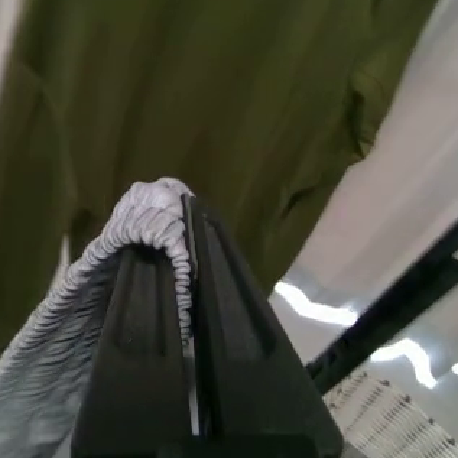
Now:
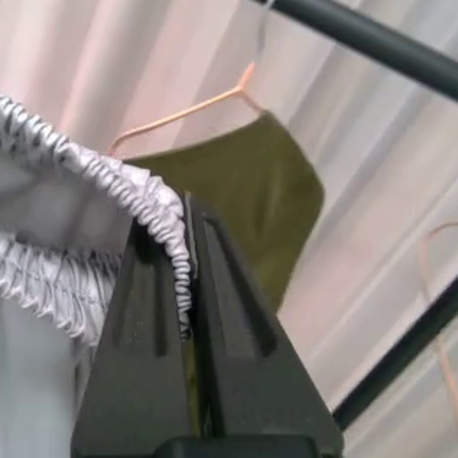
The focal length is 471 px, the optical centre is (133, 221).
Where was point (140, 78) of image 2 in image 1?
out of view
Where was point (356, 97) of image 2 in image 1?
out of view
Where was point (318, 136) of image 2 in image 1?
out of view
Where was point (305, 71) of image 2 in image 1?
out of view
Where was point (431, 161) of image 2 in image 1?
out of view
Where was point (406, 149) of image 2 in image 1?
out of view
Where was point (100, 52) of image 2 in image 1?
out of view
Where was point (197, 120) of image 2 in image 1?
out of view
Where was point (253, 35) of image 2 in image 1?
out of view
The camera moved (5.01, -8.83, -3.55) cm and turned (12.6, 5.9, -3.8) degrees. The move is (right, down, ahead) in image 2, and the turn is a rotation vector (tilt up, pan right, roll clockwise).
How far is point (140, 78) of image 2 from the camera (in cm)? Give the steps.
Same point in image 1: out of view, so can't triangulate
Depth ≈ 107.8 cm
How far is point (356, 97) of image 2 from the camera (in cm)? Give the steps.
Same point in image 1: out of view, so can't triangulate
Depth ≈ 94.9 cm
